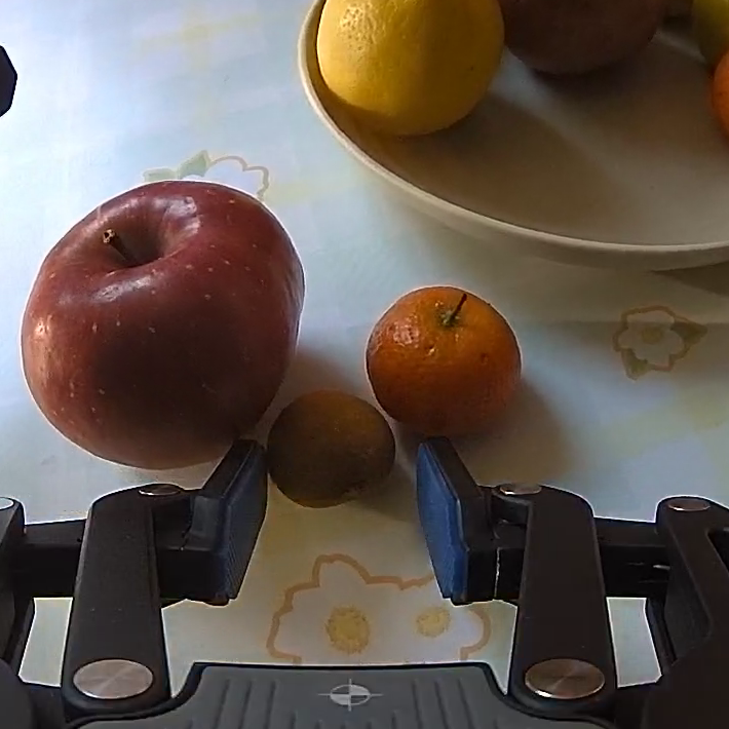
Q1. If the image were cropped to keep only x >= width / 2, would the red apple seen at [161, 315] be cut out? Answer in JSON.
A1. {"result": "yes"}

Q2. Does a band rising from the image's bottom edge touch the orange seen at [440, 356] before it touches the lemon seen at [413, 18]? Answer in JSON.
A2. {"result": "yes"}

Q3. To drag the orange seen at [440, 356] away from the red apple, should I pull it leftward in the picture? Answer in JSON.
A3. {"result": "no"}

